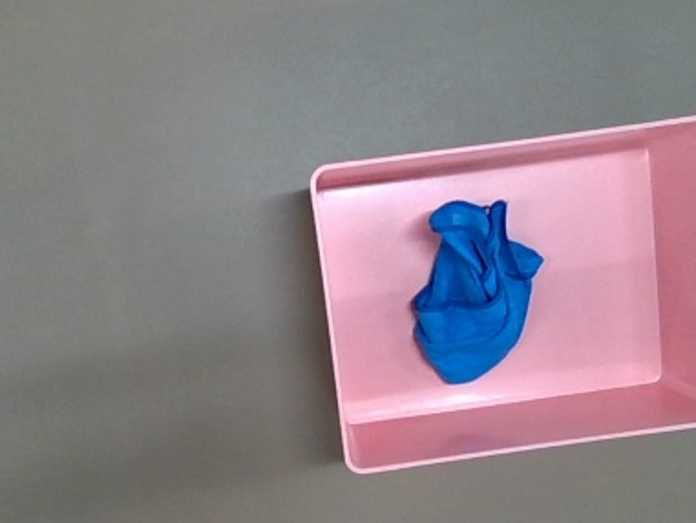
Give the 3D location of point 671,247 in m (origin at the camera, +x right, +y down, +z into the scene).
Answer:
(0.281, -0.010, 0.653)

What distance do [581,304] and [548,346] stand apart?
0.157ft

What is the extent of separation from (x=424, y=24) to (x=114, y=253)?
33.4cm

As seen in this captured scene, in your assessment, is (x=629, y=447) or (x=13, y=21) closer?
(x=13, y=21)

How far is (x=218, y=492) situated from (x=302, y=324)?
0.583ft

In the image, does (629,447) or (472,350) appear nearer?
(472,350)

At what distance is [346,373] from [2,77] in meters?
0.40

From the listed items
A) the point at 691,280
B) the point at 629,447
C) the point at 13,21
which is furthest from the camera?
the point at 629,447

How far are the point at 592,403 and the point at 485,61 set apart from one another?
31.5 centimetres

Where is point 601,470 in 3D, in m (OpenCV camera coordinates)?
(0.239, 0.199, 0.681)

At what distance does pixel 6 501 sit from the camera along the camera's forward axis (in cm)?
61.5

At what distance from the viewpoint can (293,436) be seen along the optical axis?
2.111 ft

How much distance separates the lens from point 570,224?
0.66 metres

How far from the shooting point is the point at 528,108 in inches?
25.56

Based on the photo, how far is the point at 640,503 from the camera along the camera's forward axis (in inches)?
27.08

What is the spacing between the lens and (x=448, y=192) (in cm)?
64.7

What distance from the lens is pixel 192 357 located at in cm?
62.7

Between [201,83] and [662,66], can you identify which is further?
[662,66]

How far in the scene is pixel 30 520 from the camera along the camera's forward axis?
0.62m

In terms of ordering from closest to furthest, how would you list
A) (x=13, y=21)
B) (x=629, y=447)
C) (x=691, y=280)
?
1. (x=13, y=21)
2. (x=691, y=280)
3. (x=629, y=447)

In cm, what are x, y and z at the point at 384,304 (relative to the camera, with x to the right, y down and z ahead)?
(3.2, 4.0, 64.6)

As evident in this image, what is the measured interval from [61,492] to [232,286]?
254 mm

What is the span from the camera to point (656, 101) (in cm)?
66.2
